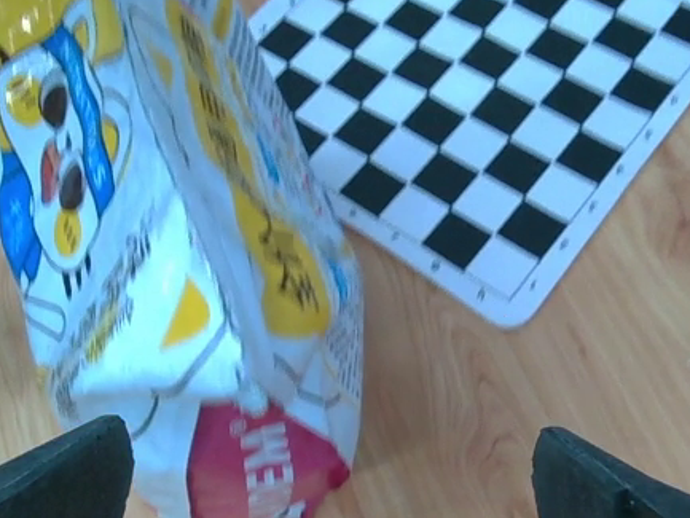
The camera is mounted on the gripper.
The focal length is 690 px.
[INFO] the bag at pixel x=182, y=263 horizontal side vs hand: left
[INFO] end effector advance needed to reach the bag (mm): 74
